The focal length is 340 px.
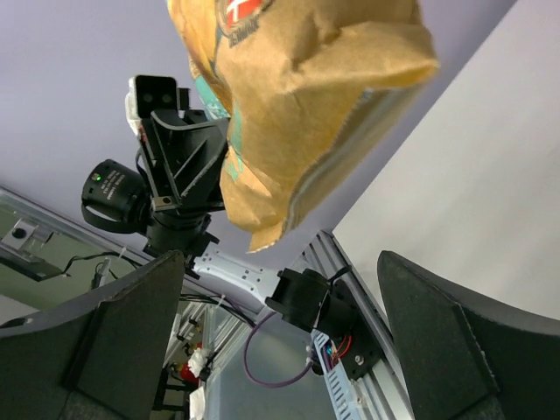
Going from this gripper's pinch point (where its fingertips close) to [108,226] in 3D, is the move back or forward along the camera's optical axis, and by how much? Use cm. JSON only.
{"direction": "forward", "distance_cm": 19.1}

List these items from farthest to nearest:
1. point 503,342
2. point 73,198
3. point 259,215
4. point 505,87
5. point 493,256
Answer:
point 73,198 → point 505,87 → point 493,256 → point 259,215 → point 503,342

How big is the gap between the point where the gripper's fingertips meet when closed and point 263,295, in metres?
0.411

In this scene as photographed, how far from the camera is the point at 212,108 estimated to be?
0.241m

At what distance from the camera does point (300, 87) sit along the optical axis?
10.7 centimetres

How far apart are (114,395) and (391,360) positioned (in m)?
0.460

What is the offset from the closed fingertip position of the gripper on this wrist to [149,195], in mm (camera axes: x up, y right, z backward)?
(38, -135, -199)

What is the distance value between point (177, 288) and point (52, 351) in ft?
0.245

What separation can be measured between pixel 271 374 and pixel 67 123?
66.7 cm

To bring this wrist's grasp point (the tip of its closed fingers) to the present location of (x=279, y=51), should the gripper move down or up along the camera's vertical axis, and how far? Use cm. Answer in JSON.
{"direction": "up", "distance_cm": 7.1}

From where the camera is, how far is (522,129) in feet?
1.631

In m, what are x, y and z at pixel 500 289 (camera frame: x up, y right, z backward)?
(-0.089, 0.256, -0.400)

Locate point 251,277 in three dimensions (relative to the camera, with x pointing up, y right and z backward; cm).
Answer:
(-10.2, -5.1, -54.8)

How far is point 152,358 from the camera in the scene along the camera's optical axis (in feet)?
0.374

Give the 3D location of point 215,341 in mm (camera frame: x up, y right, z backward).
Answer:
(-399, -211, -1065)

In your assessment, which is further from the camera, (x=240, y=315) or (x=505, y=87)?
(x=240, y=315)

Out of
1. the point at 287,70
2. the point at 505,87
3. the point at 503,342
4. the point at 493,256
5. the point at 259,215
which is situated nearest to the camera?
the point at 503,342

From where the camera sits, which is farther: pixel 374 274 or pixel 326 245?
pixel 326 245

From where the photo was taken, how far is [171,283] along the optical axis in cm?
13.3

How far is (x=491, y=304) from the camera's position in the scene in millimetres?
87

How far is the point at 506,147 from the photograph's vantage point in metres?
0.506

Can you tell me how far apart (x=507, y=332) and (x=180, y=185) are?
0.246 m

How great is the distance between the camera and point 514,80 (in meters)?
0.565

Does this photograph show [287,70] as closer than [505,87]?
Yes

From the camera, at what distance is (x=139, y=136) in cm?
30.3

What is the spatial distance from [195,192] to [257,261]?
24.66 inches

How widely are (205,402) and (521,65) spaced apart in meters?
1.020
